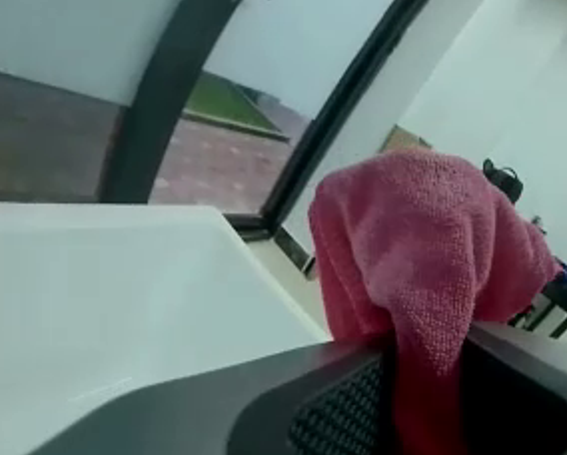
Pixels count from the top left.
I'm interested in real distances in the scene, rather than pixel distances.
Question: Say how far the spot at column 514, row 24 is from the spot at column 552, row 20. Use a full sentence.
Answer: The distance of the spot at column 514, row 24 from the spot at column 552, row 20 is about 273 mm.

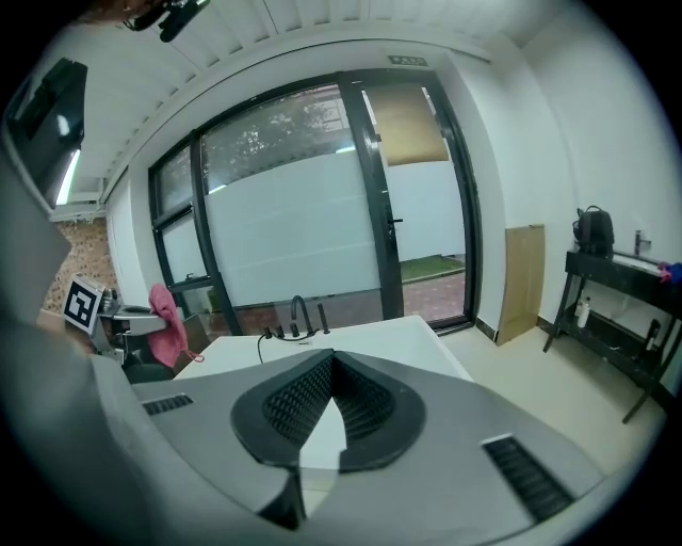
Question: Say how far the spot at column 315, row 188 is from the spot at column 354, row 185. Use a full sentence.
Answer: The distance of the spot at column 315, row 188 from the spot at column 354, row 185 is about 297 mm.

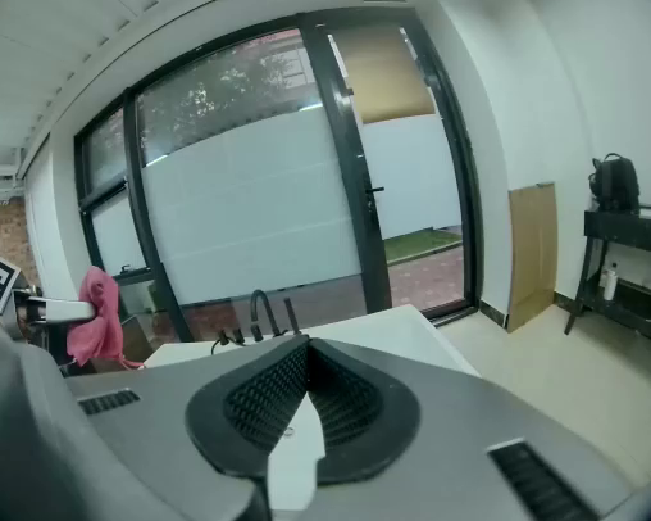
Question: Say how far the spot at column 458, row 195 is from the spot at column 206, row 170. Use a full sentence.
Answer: The distance of the spot at column 458, row 195 from the spot at column 206, row 170 is about 1759 mm.

